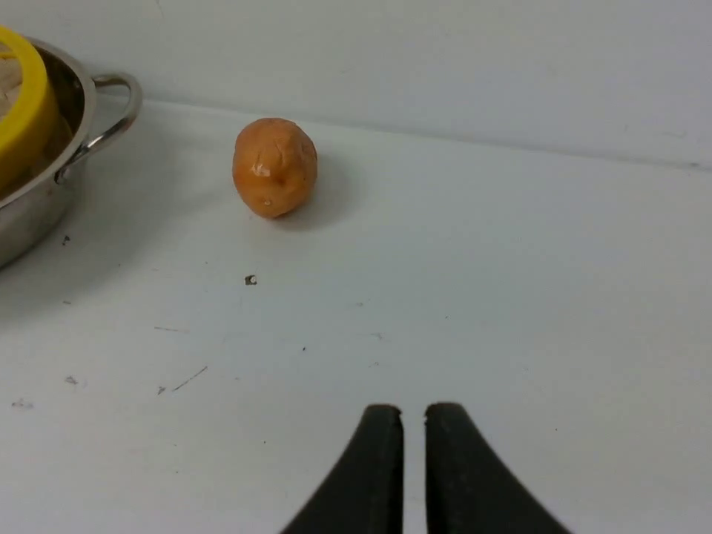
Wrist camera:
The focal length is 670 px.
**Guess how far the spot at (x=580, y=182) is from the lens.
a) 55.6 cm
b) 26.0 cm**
a

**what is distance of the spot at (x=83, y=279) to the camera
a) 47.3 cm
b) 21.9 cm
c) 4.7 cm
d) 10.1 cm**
a

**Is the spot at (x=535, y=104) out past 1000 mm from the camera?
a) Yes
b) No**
b

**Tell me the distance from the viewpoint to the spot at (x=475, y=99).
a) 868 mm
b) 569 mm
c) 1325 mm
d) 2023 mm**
b

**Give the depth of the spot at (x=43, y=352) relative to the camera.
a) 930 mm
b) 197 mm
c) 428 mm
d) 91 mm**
c

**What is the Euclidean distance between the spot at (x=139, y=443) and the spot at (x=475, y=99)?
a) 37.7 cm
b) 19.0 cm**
a

